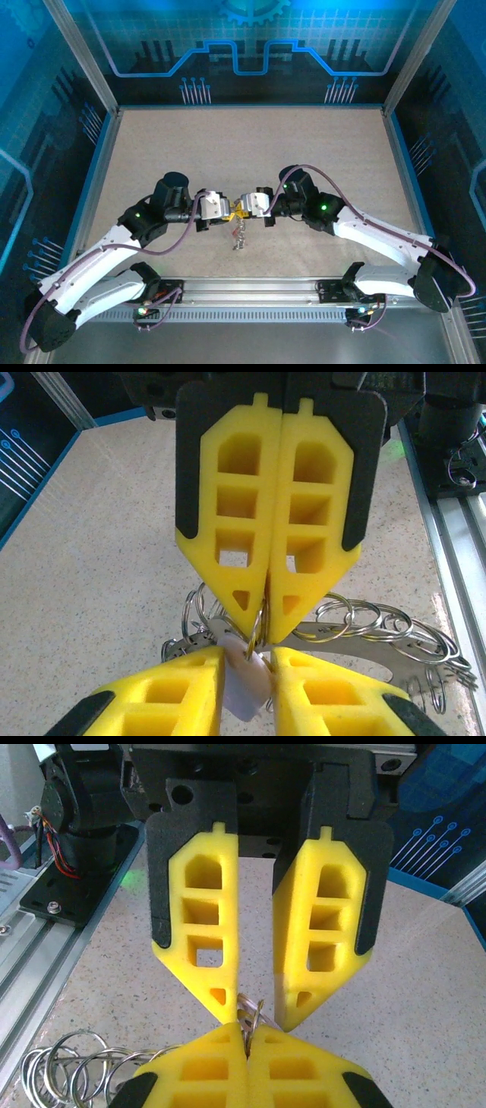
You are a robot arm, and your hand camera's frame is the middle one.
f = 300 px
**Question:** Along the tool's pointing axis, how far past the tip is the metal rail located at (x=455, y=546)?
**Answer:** 21.8 cm

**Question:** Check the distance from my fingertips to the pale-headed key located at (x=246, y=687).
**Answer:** 1.0 cm

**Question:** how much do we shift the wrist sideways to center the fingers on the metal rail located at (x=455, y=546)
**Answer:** right by 22.2 cm

